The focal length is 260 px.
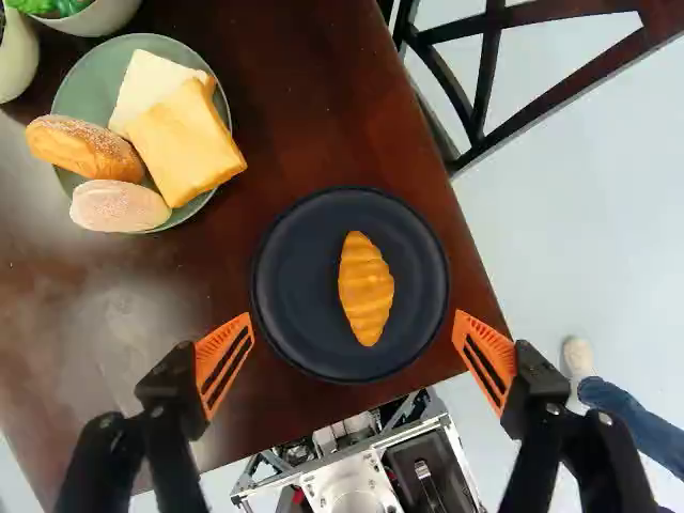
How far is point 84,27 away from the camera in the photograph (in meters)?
0.294

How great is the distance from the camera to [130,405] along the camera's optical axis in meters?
0.369

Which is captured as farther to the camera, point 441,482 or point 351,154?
point 441,482

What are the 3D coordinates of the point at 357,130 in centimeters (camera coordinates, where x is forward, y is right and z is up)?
(33.7, 0.7, 18.0)

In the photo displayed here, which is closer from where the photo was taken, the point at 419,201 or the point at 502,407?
the point at 502,407

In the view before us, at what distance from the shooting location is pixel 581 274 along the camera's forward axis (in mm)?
1060

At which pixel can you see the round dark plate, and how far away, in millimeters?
(292, 321), 347 millimeters

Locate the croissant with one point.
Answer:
(366, 288)

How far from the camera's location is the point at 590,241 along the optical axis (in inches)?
41.43

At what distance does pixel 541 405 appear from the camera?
0.106 metres

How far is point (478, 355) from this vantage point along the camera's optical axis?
0.147m

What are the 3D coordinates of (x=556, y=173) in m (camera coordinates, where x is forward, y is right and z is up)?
(1.039, 0.843, 0.385)

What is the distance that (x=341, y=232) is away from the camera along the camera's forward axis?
0.342 m

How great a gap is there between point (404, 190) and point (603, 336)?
1313 millimetres

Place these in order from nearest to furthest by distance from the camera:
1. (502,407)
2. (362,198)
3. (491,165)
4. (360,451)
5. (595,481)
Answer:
(595,481), (502,407), (362,198), (360,451), (491,165)

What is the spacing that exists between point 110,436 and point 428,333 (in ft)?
1.018

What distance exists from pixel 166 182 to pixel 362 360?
1.109 ft

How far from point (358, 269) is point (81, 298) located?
406 millimetres

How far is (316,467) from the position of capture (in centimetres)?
56.9
